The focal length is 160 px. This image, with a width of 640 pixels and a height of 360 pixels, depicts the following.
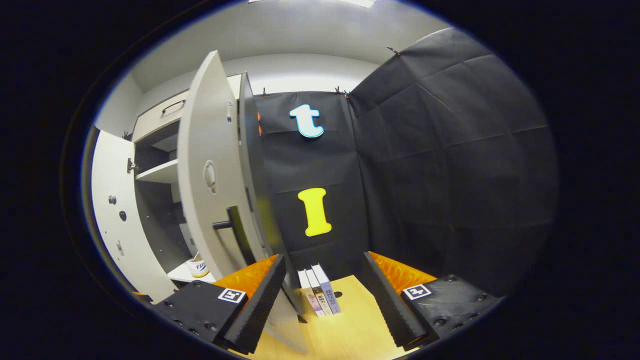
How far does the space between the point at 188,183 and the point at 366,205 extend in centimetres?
97.6

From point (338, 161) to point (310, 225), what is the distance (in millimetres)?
461

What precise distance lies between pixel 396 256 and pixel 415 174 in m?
0.561

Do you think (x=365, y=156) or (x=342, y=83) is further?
(x=342, y=83)

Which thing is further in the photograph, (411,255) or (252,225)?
(411,255)

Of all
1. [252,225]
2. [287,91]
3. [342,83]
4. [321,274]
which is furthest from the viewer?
[342,83]

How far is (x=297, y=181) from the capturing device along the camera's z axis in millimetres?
861

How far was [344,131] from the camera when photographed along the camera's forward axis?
3.303ft

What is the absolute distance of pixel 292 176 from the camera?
0.855m

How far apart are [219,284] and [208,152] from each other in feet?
0.621

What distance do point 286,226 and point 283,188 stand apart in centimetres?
23.2

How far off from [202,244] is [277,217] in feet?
2.288

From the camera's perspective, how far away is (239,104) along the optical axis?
1.164 feet

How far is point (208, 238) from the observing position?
13.2cm

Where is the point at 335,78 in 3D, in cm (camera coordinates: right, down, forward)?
(12.6, -105.5, 110.4)

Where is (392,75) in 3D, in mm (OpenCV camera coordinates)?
(379, -656, 587)

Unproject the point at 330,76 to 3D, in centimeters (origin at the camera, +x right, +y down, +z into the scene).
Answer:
(8.2, -107.5, 109.4)

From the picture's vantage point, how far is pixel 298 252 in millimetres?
816

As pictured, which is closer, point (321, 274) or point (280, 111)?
point (321, 274)

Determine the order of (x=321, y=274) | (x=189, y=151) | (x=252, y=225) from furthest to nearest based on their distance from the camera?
(x=321, y=274), (x=252, y=225), (x=189, y=151)

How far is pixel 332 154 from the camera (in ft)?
3.135

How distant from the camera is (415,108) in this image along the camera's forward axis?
55.3 cm

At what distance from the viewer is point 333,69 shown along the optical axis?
112.0cm
